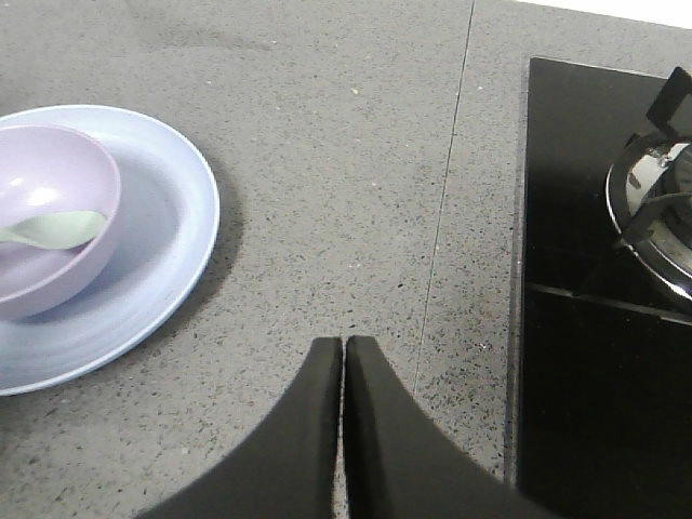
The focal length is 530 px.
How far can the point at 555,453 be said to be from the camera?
29.1 cm

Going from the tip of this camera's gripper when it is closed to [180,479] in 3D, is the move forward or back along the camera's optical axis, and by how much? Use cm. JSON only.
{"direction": "forward", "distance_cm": 16.0}

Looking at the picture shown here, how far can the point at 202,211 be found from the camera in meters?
0.367

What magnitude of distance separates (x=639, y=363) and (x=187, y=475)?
10.46 inches

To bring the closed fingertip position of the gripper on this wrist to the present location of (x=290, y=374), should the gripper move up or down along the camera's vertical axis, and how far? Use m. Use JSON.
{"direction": "down", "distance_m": 0.050}

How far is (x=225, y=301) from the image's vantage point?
346mm

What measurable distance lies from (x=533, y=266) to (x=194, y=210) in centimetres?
23.6

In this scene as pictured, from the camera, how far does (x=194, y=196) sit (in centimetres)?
37.8

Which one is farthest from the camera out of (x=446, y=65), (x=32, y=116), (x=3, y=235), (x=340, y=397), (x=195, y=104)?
(x=446, y=65)

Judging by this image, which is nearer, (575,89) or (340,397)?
(340,397)

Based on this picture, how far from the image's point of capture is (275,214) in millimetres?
390

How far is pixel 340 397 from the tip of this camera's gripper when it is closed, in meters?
0.026

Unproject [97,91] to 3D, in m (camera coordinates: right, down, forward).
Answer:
(-0.218, -0.128, 0.468)

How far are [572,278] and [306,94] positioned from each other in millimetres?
267

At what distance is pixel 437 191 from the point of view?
410mm

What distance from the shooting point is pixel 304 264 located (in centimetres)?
36.5

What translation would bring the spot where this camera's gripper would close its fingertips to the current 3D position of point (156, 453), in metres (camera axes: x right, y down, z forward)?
(-0.103, 0.085, 0.167)

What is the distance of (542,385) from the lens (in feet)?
1.030

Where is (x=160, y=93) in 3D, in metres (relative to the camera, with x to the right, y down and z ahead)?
(-0.164, -0.126, 0.469)

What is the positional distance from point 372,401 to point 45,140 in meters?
0.348

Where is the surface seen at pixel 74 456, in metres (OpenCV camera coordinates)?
(-0.145, 0.116, 0.285)

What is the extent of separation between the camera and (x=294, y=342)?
1.082 ft

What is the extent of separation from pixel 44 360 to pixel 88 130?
18.6 centimetres

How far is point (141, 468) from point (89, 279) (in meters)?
0.110

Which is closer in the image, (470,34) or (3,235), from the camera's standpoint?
(3,235)

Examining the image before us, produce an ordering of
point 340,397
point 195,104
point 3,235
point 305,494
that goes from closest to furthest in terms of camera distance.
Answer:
point 305,494 < point 340,397 < point 3,235 < point 195,104

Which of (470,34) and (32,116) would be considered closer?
(32,116)
